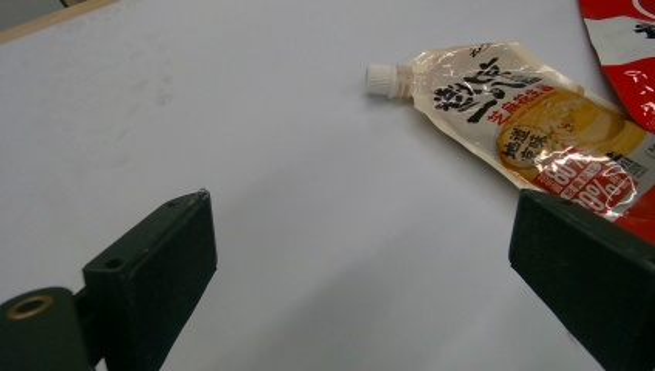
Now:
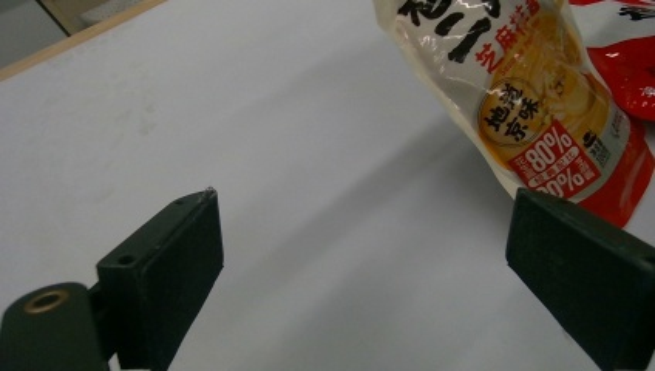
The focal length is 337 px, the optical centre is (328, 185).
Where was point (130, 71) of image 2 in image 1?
[146, 43]
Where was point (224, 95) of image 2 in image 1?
[245, 73]
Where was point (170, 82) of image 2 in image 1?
[189, 56]
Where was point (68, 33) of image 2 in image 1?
[67, 4]
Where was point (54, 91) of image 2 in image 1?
[66, 56]
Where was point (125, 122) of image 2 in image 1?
[142, 93]
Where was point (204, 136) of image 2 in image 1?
[224, 112]
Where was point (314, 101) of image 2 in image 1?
[337, 86]
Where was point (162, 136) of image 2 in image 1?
[181, 109]
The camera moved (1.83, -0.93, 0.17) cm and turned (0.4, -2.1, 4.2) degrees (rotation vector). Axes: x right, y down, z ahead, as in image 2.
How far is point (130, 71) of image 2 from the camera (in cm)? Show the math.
Match in image 1: (146, 43)
Lens distortion: small
Corrected for the turn = (146, 43) rotated by (-0.4, 2.1, -4.2) degrees = (153, 61)
Disparity in x = 153 - 130 = 23 px
Pixels from centre = 153 - 328 = -175 px
Depth = (focal length * move right - pixels from centre * move ahead) / disparity = (337 * 1.83 - (-175) * 0.17) / 23 = (616.71 - (-29.75)) / 23 = 646.46 / 23 = 28.1 cm
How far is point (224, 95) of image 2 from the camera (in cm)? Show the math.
Match in image 1: (245, 73)
Lens distortion: small
Corrected for the turn = (245, 73) rotated by (-0.4, 2.1, -4.2) degrees = (250, 82)
Disparity in x = 250 - 224 = 26 px
Pixels from centre = 250 - 328 = -78 px
Depth = (focal length * move right - pixels from centre * move ahead) / disparity = (337 * 1.83 - (-78) * 0.17) / 26 = (616.71 - (-13.26)) / 26 = 629.97 / 26 = 24.2 cm
